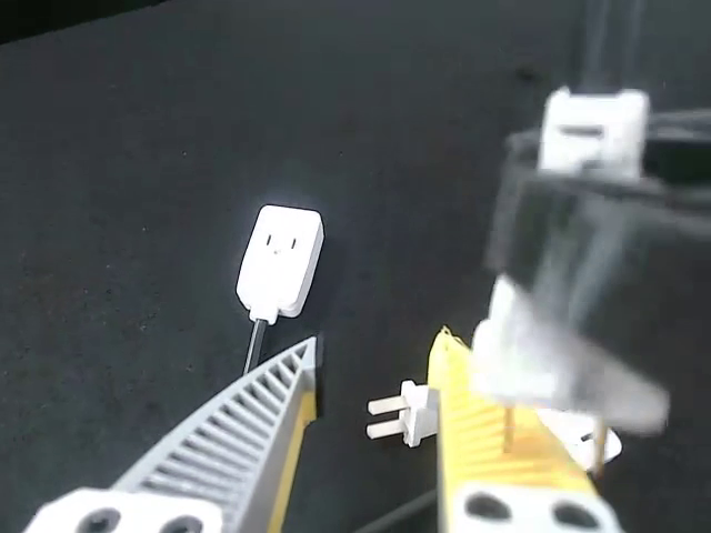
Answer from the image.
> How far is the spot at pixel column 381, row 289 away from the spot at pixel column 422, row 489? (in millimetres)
94 millimetres
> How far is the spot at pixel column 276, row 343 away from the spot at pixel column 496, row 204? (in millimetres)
146 millimetres
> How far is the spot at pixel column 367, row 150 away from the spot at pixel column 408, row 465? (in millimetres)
186 millimetres
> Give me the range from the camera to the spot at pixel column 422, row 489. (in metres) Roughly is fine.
0.20 metres
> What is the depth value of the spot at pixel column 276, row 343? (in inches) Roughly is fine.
9 inches
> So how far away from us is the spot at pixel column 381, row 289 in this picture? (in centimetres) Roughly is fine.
26 centimetres
